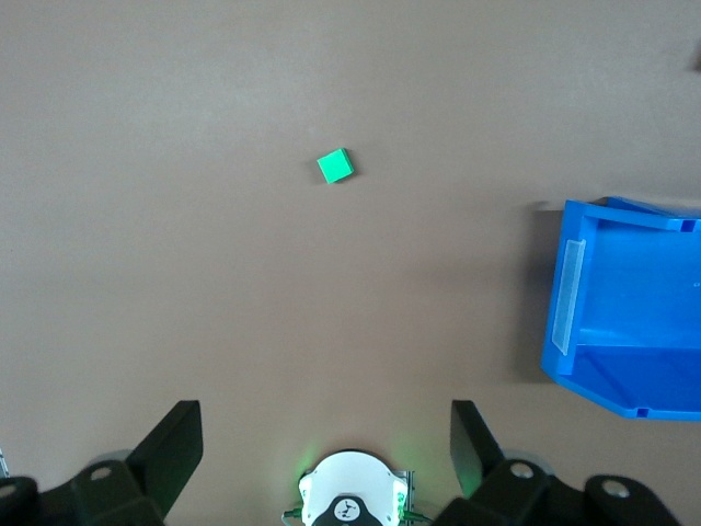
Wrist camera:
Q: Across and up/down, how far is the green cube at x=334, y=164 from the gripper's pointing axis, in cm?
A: You'd move 1.5 cm left and 16.1 cm up.
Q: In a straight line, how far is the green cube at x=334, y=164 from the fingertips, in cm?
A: It's 43.8 cm.
